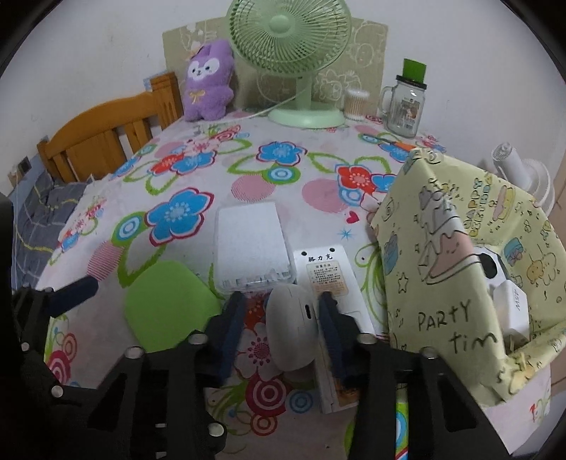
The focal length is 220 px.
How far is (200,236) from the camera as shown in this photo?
0.205 metres

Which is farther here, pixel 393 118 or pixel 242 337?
pixel 393 118

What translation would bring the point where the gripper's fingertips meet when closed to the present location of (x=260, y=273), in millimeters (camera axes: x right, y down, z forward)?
(-15, -16, 15)

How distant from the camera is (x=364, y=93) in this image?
39.1 cm

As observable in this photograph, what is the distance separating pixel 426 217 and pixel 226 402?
0.548 feet

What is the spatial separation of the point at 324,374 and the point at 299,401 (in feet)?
0.098

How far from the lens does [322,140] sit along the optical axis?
1.139 feet

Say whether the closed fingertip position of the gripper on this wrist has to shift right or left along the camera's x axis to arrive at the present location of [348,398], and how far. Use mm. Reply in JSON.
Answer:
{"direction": "right", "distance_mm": 37}

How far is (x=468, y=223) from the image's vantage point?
0.152 metres

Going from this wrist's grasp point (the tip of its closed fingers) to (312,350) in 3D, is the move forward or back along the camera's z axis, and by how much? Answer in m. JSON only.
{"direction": "back", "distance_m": 0.021}

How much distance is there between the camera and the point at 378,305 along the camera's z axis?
15.6cm

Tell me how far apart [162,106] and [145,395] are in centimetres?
67.5

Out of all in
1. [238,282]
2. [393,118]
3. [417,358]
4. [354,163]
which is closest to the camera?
[417,358]

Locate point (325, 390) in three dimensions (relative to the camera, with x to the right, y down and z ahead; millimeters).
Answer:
(25, 84, 102)

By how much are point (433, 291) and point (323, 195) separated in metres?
0.177

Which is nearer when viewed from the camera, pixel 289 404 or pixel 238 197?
pixel 289 404

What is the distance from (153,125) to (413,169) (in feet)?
2.434

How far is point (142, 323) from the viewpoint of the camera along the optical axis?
0.139m

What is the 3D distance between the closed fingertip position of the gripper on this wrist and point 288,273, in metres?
0.022

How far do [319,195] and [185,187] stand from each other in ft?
0.563

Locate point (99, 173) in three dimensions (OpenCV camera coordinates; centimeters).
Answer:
(-77.0, -29.2, 64.8)

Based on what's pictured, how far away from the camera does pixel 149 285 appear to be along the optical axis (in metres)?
0.161

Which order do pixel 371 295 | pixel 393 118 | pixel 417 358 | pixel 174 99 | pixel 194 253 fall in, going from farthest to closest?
1. pixel 174 99
2. pixel 393 118
3. pixel 194 253
4. pixel 371 295
5. pixel 417 358

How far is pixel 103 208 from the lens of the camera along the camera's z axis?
0.794 feet

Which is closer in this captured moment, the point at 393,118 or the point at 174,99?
the point at 393,118

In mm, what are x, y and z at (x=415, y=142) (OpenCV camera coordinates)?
(304, -227, 386)

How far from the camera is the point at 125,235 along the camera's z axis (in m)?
0.209
